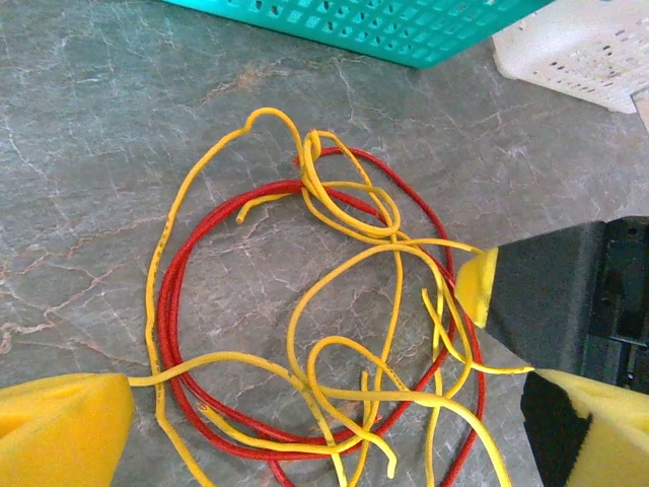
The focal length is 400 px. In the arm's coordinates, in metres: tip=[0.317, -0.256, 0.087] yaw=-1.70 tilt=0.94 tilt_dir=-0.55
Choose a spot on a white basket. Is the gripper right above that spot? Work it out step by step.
White basket: pixel (582, 50)
Where the gripper would land: (233, 396)
Offset right in the picture ≈ 0.207 m
Offset up in the picture ≈ 0.222 m
Picture right, in the arm's axes = (cos(yaw), sin(yaw)) = (cos(-1.70), sin(-1.70)) = (-0.129, -0.992)
Picture up, in the arm's axes = (-sin(yaw), cos(yaw)) = (0.992, -0.129)
Move = offset right × picture right + offset up × picture up = 0.207 × (-0.129, -0.992) + 0.222 × (0.992, -0.129) = (0.194, -0.234) m
Target = tip + move = (0.317, -0.256) + (0.194, -0.234) = (0.511, -0.490) m
Length of the move = √(0.194² + (-0.234)²) = 0.304 m
Lined up (within 0.02 m)? 0.304 ≥ 0.02, so no
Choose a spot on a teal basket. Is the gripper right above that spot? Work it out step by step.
Teal basket: pixel (411, 32)
Where the gripper would land: (233, 396)
Offset right in the picture ≈ 0.075 m
Offset up in the picture ≈ 0.191 m
Picture right, in the arm's axes = (cos(yaw), sin(yaw)) = (cos(-1.70), sin(-1.70)) = (-0.129, -0.992)
Picture up, in the arm's axes = (-sin(yaw), cos(yaw)) = (0.992, -0.129)
Move = offset right × picture right + offset up × picture up = 0.075 × (-0.129, -0.992) + 0.191 × (0.992, -0.129) = (0.180, -0.099) m
Target = tip + move = (0.317, -0.256) + (0.180, -0.099) = (0.497, -0.355) m
Length of the move = √(0.180² + (-0.099)²) = 0.205 m
Lined up (within 0.02 m)? 0.205 ≥ 0.02, so no
